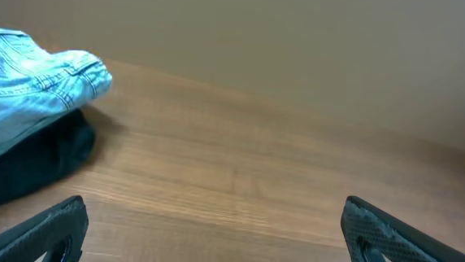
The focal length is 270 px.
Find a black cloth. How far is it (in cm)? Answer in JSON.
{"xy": [50, 153], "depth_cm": 27.9}
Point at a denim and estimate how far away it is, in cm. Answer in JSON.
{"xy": [22, 85], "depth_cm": 26.2}
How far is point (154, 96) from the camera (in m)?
0.501
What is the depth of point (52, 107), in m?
0.271
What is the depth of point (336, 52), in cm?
57.3
